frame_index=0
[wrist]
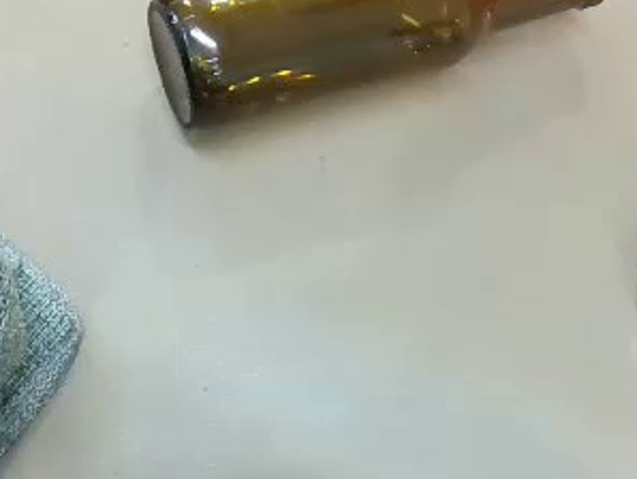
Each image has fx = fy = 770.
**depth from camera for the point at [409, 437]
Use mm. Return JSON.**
{"answer_mm": 270}

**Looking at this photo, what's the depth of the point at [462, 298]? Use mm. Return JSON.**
{"answer_mm": 291}

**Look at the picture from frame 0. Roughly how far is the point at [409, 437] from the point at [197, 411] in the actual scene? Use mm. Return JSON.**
{"answer_mm": 76}

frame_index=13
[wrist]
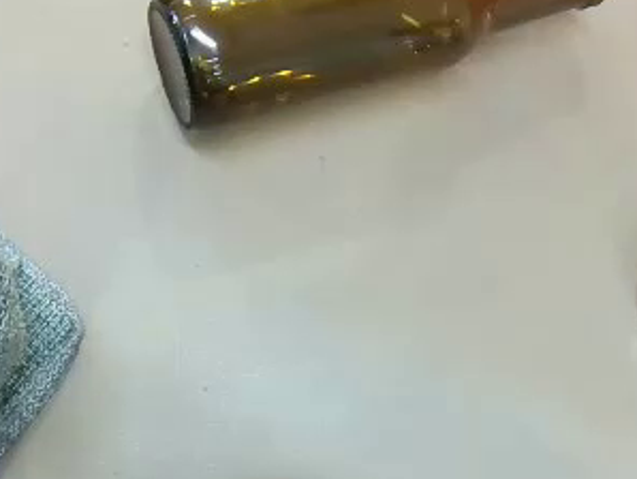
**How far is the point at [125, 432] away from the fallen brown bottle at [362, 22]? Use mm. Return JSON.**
{"answer_mm": 164}

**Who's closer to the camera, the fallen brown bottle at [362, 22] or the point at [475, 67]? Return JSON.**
{"answer": "fallen brown bottle at [362, 22]"}

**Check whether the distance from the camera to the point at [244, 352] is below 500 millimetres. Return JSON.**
{"answer": true}

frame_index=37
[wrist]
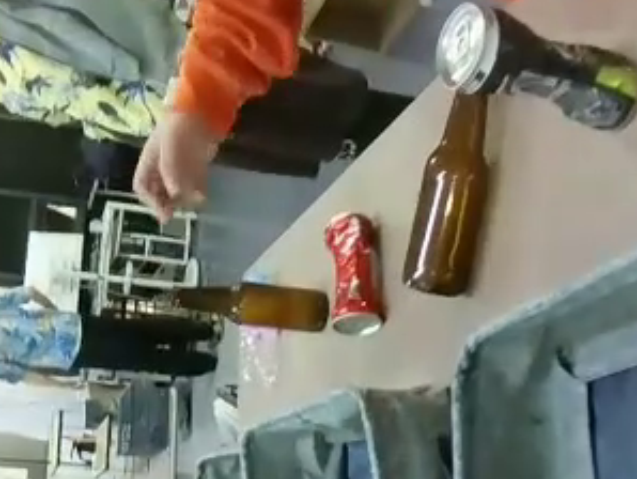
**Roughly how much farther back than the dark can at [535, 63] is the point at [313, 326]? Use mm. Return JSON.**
{"answer_mm": 464}

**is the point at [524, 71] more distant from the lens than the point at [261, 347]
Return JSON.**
{"answer": false}

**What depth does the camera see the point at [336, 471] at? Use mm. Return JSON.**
{"answer_mm": 793}

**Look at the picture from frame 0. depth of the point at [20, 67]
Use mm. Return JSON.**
{"answer_mm": 284}

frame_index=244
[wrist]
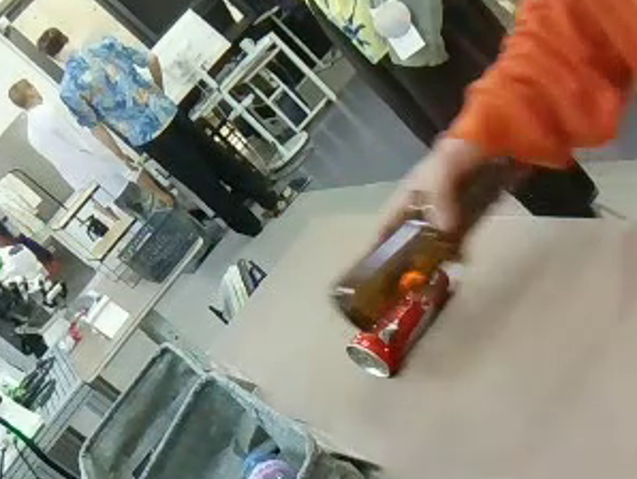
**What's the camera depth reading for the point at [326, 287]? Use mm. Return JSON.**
{"answer_mm": 1036}

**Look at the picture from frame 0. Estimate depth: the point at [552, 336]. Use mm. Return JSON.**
{"answer_mm": 294}

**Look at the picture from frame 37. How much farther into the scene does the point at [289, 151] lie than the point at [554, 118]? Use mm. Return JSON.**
{"answer_mm": 1181}

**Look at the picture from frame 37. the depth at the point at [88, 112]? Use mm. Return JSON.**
{"answer_mm": 1692}

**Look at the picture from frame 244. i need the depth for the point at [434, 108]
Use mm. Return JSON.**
{"answer_mm": 1620}

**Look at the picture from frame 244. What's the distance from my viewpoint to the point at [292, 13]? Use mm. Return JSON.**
{"answer_mm": 5506}

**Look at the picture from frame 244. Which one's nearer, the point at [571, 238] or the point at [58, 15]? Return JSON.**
{"answer": "point at [571, 238]"}

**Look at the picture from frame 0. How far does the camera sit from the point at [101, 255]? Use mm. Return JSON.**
{"answer_mm": 268}

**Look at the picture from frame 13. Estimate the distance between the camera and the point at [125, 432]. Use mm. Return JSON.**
{"answer_mm": 250}

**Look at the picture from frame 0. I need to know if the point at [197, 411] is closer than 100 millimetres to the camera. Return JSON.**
{"answer": false}

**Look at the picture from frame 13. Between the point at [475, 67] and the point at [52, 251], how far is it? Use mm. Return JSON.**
{"answer_mm": 189}

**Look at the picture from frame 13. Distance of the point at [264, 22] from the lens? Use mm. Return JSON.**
{"answer_mm": 255}

